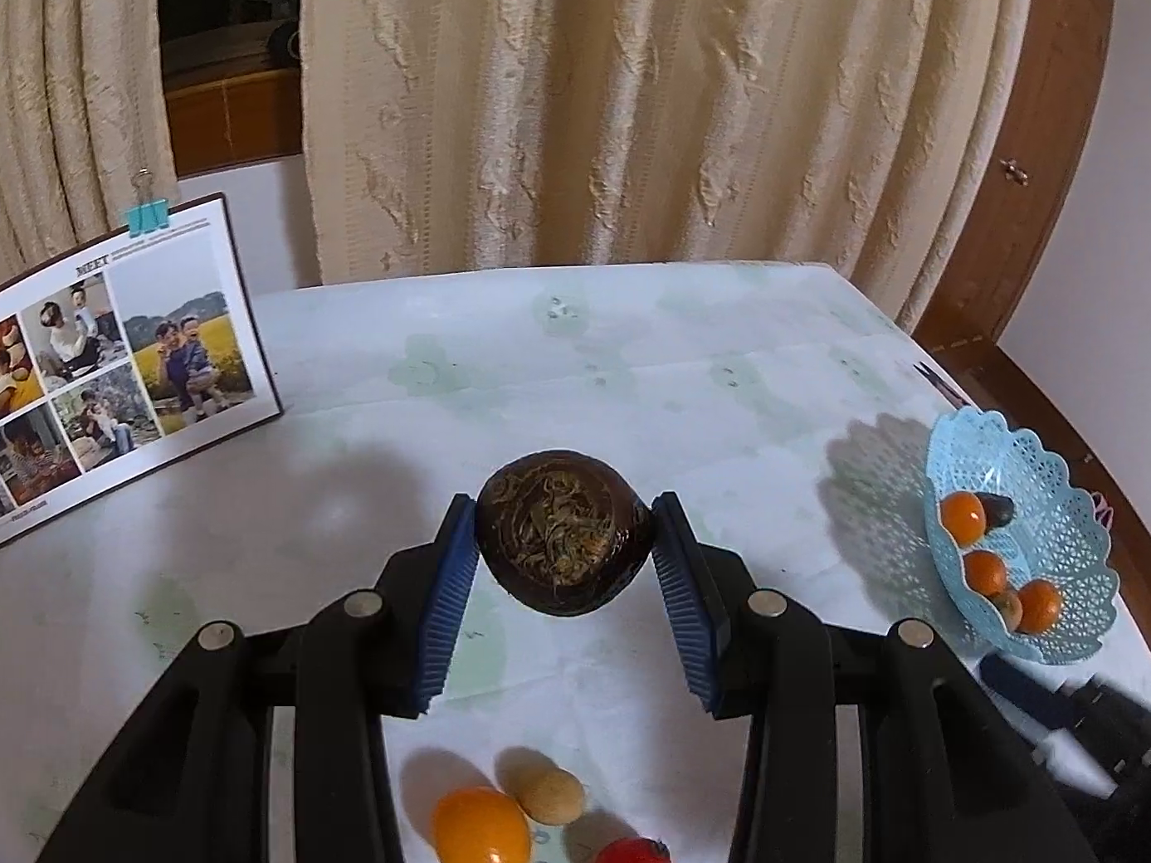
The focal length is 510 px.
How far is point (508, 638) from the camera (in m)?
0.21
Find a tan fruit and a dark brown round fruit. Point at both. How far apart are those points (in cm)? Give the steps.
Tan fruit: at (545, 795), depth ~ 14.4 cm
Dark brown round fruit: at (558, 541), depth ~ 10.7 cm
Offset across the image ~ 12.2 cm
Depth offset = 14.4 - 10.7 = 3.7 cm
Total distance = sqrt(offset across the image**2 + depth offset**2) = sqrt(12.2**2 + 3.7**2) = 12.7 cm
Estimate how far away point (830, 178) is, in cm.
73.9
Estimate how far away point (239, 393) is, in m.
0.27
